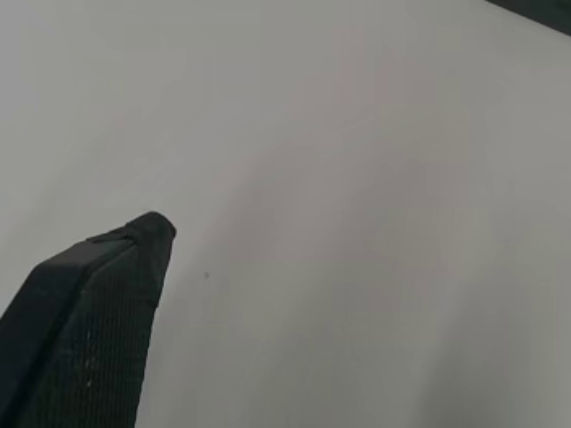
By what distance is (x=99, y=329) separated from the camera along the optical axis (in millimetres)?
77

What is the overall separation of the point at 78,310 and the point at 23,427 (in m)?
0.014

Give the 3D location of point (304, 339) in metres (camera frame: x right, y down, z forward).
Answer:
(0.005, 0.033, 0.171)

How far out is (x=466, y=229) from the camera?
18.6 cm

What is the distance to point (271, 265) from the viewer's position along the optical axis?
183 mm

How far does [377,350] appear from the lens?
17.0 centimetres

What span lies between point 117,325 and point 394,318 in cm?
10.5

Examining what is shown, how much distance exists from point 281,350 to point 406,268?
0.042m

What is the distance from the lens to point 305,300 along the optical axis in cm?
17.7

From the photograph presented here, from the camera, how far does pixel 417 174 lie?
198 mm

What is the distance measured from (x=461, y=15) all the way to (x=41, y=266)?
0.656 feet

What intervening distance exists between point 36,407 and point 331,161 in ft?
0.485

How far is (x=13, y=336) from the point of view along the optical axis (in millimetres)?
68

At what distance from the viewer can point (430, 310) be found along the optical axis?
0.571ft

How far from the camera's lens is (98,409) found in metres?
0.076

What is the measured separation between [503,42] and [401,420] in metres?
0.143

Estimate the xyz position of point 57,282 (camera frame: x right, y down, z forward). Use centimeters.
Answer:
(-2.6, 0.8, 7.5)

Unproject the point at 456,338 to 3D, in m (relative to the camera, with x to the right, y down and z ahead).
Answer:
(0.046, 0.033, 0.169)
